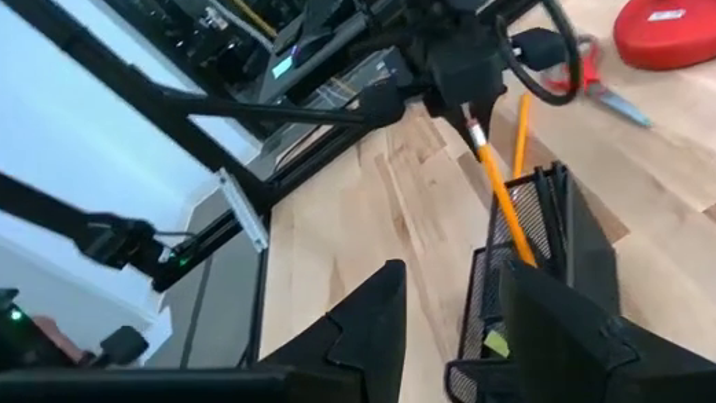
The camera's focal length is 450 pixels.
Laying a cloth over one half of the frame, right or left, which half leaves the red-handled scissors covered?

right

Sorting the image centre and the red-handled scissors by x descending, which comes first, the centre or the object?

the object

